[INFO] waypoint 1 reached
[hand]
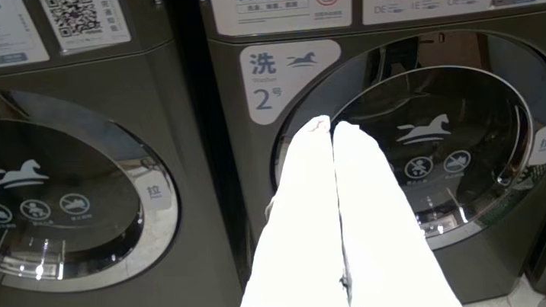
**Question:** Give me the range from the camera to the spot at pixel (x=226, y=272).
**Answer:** 47.2 in

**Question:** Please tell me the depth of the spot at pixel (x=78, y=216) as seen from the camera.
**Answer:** 39.6 in

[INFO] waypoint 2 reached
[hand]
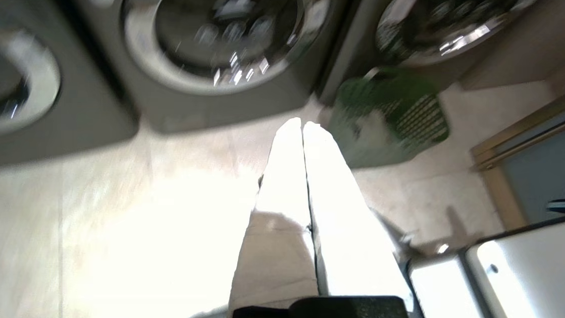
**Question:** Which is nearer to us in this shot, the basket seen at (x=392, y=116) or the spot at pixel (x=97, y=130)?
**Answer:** the spot at pixel (x=97, y=130)

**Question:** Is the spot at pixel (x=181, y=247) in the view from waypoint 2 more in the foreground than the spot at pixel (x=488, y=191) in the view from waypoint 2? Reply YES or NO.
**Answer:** YES

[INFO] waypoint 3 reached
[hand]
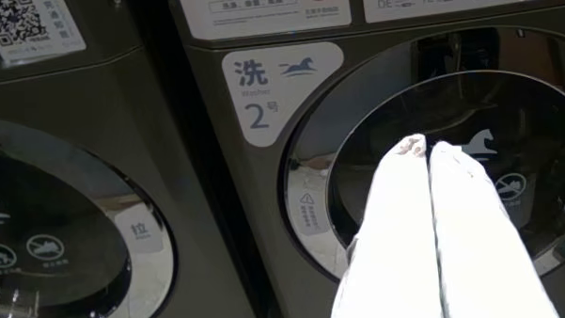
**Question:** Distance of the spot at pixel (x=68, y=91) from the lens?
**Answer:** 33.0 in

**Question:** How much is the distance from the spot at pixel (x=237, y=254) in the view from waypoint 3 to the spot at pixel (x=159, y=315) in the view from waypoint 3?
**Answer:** 7.5 in

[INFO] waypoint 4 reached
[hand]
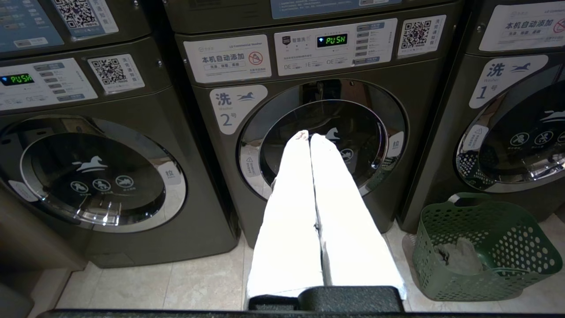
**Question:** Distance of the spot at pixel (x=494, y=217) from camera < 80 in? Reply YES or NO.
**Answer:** YES

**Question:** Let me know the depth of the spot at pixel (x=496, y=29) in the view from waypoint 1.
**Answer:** 29.8 in

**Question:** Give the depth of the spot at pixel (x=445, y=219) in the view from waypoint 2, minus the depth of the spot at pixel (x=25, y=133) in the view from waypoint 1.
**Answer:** 22.4 in

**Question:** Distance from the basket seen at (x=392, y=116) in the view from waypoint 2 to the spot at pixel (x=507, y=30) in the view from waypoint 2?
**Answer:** 20.1 in

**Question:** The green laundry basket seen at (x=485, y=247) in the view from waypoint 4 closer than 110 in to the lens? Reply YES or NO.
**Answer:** YES

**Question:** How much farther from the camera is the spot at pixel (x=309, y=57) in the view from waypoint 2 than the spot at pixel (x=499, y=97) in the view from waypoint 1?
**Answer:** 10.2 in

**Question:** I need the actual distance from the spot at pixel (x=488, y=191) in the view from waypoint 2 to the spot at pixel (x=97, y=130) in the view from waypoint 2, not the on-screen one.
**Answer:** 64.5 in

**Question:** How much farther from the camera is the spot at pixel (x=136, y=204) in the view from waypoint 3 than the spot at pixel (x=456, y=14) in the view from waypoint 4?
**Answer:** 11.4 in

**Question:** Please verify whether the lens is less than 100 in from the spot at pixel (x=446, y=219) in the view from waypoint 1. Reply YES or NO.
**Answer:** YES

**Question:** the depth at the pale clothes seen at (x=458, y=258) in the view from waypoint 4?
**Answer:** 45.1 in

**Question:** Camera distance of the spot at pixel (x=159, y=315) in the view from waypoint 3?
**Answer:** 45.4 in

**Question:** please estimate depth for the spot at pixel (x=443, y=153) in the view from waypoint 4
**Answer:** 39.0 in

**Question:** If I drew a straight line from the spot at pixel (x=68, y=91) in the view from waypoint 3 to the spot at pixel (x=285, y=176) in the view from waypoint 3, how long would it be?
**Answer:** 12.1 in

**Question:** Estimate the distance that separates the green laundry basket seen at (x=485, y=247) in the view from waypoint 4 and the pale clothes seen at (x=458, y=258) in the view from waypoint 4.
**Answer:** 7.7 in

